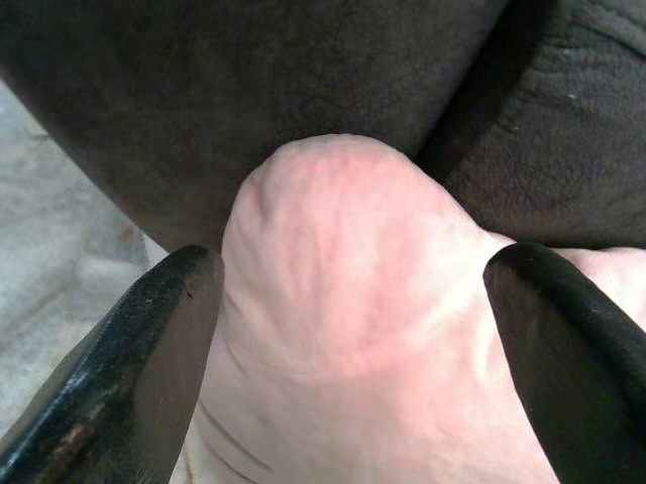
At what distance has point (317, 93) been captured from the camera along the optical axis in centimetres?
15.6

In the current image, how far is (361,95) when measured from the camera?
6.16 inches

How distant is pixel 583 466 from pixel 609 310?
2.6cm

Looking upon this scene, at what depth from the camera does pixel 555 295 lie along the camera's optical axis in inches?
2.94

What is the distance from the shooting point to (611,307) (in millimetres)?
70

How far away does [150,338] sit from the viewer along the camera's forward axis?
0.063 meters

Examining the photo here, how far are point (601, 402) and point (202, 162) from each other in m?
0.182

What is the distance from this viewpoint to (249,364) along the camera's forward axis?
210mm

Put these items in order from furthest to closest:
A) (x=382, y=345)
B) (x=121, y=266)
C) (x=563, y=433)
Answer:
(x=121, y=266) > (x=382, y=345) > (x=563, y=433)

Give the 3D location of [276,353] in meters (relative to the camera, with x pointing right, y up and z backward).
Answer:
(-0.023, -0.056, -0.192)

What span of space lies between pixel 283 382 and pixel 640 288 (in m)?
0.179

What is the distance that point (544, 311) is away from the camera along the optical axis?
7.6 centimetres

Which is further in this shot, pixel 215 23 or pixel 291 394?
pixel 291 394

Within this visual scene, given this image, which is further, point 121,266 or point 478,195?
point 121,266

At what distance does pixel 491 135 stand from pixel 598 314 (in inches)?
4.36

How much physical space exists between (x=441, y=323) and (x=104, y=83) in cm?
16.7

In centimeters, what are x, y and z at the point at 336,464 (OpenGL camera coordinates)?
(0.6, -11.1, -19.5)

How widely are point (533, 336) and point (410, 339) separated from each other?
88mm

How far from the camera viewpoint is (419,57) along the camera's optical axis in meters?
0.144

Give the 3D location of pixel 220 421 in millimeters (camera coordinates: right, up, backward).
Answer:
(-65, -116, -251)

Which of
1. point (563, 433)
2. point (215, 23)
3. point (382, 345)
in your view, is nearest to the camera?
point (563, 433)

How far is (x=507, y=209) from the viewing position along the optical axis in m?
0.186
